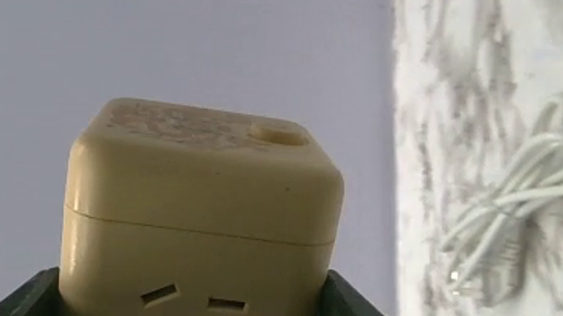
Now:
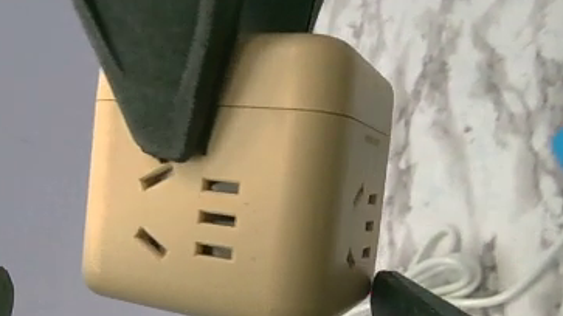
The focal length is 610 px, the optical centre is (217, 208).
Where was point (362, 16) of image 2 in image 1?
out of view
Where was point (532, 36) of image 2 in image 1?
out of view
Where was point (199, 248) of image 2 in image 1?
moved
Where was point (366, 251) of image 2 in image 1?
moved
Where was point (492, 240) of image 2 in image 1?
out of view
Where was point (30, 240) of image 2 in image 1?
hidden
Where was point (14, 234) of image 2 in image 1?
hidden
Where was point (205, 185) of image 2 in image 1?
moved
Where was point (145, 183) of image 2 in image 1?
moved
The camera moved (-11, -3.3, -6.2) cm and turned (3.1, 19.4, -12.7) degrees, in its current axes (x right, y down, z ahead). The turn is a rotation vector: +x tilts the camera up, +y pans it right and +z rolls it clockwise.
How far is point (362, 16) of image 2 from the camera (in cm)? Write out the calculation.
Same point in image 1: out of view, so can't triangulate
Estimated depth ≈ 71.7 cm
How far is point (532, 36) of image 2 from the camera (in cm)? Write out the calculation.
Same point in image 1: out of view, so can't triangulate
Estimated depth ≈ 49.2 cm
